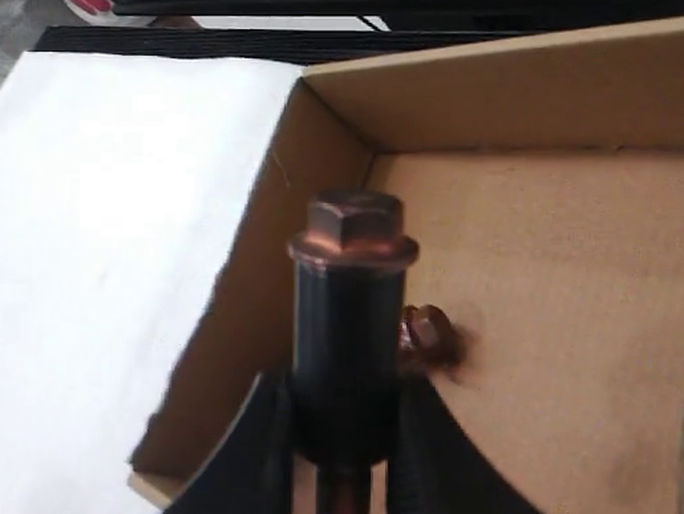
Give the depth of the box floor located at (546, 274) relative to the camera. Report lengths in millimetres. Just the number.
198
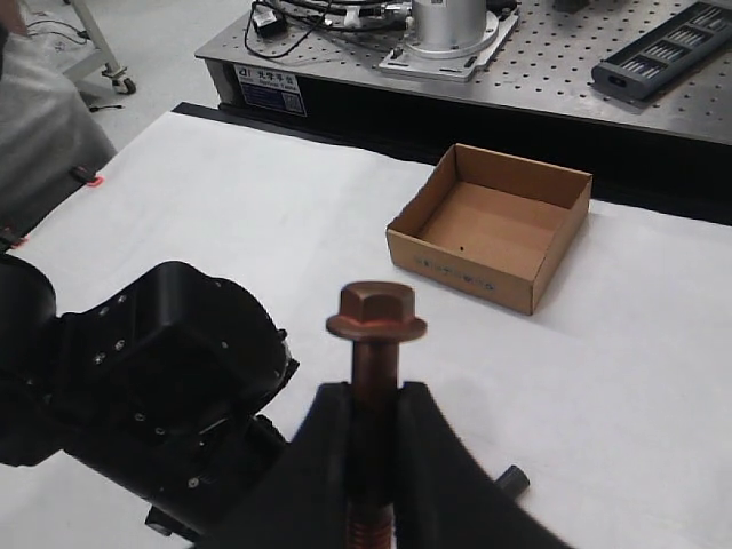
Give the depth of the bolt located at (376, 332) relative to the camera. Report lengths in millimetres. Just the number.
101
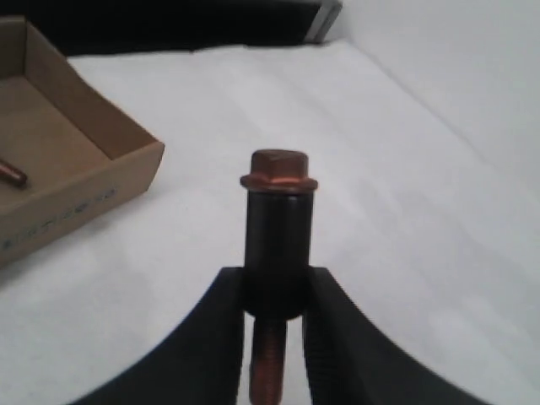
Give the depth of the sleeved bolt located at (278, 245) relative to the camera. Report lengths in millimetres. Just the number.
104
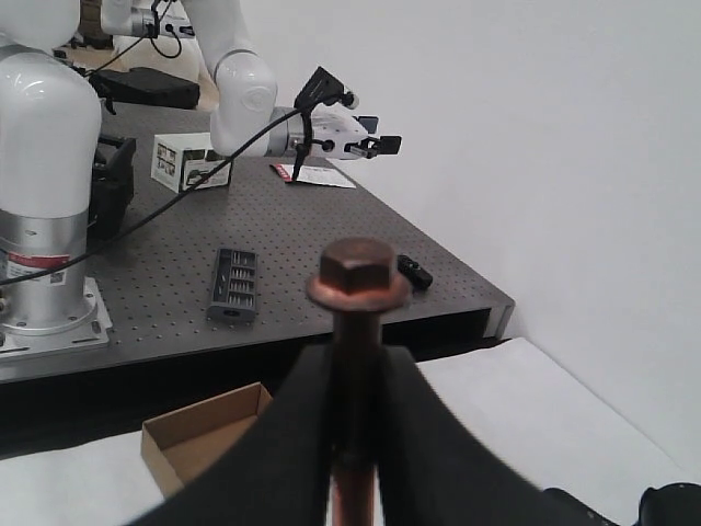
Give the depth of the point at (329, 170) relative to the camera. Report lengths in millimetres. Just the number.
1509
